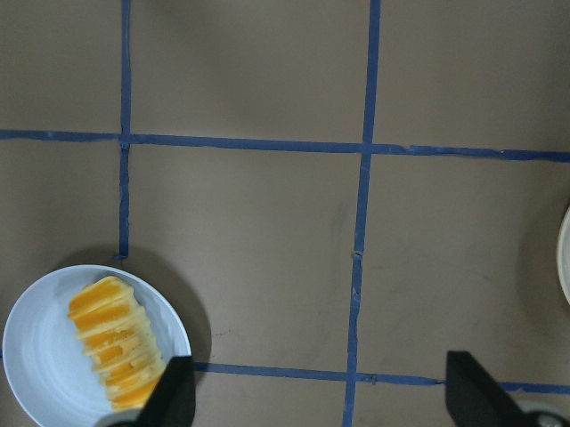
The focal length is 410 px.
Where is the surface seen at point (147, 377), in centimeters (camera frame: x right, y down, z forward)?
(-13.5, 15.8, 40.1)

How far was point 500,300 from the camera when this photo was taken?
418 mm

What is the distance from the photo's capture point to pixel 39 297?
43.0 cm

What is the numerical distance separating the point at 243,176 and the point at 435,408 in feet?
1.04

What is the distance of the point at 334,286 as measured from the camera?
424 millimetres

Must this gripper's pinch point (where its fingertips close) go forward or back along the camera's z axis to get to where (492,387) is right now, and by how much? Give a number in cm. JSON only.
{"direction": "back", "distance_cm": 4.1}

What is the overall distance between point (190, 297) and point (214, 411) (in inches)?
5.11

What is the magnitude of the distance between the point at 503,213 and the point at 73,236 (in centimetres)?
43.9

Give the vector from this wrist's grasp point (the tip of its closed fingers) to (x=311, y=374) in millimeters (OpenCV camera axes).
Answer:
(14, 111, 277)

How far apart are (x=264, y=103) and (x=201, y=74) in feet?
0.22

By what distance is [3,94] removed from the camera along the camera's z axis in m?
0.42

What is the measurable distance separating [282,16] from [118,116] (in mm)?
189

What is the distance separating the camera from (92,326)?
393mm

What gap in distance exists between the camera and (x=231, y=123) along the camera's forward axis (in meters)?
0.41

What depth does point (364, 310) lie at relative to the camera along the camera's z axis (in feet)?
1.40

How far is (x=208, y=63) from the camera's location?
40.3 centimetres

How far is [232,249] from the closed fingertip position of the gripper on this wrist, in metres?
0.27

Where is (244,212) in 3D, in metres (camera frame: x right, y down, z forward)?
(-0.042, -0.003, 0.420)

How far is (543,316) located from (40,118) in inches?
21.61

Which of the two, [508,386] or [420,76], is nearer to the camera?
[420,76]

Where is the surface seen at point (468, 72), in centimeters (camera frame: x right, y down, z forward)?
(17.3, -13.5, 39.1)

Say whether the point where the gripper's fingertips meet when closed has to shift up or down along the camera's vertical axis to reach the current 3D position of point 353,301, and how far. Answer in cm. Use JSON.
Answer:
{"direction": "down", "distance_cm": 3.1}

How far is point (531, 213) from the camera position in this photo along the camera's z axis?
0.41 metres
